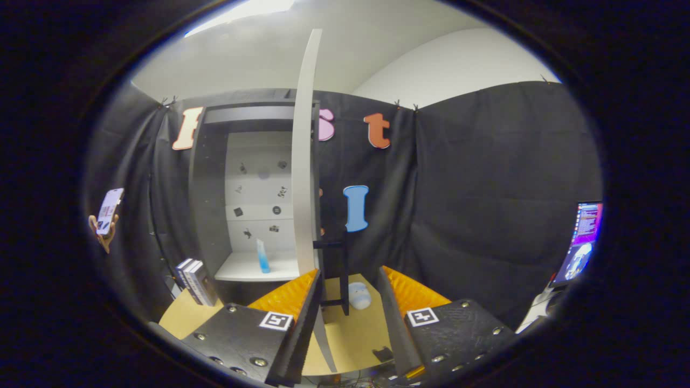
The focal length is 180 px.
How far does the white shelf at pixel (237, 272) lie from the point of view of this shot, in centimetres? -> Approximately 45.7 centimetres
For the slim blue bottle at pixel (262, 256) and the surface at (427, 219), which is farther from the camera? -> The surface at (427, 219)
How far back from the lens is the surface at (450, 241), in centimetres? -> Approximately 92.0 centimetres
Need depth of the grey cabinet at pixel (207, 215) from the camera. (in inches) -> Approximately 17.2 inches
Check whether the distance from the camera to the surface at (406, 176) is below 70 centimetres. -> No
